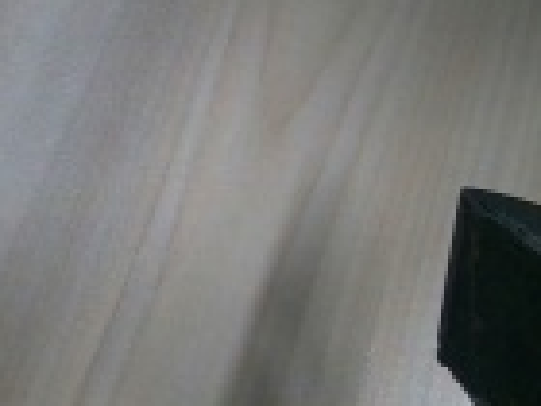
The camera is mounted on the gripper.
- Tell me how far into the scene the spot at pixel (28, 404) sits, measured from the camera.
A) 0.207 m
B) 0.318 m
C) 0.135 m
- C)
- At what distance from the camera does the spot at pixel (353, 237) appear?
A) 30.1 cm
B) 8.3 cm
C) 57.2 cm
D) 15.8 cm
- D)
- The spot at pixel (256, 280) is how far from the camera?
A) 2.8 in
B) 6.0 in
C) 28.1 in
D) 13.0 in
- B)
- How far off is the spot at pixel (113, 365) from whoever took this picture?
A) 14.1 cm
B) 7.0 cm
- A)
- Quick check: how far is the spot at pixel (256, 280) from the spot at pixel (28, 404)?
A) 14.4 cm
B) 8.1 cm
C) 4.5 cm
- C)
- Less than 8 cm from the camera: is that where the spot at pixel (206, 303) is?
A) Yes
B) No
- B)
